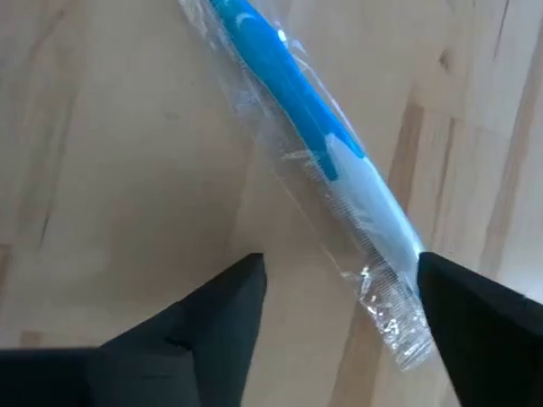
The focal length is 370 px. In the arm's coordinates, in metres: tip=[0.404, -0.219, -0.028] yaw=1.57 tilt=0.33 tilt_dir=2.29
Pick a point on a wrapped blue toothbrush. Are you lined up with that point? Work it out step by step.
Wrapped blue toothbrush: pixel (316, 171)
Where the gripper would land: (345, 265)
Offset right in the image ≈ -0.010 m
Offset up in the image ≈ 0.029 m
Image right, in the arm's axes = (cos(yaw), sin(yaw)) = (cos(1.57), sin(1.57)) = (0.001, 1.000)
Image up, in the arm's axes = (-sin(yaw), cos(yaw)) = (-1.000, 0.001)
Move = offset right × image right + offset up × image up = -0.010 × (0.001, 1.000) + 0.029 × (-1.000, 0.001) = (-0.029, -0.010) m
New position = tip + move = (0.404, -0.219) + (-0.029, -0.010) = (0.375, -0.229) m
Distance to move = √((-0.029)² + (-0.010)²) = 0.031 m
Lined up (within 0.02 m)? 0.031 ≥ 0.02, so no
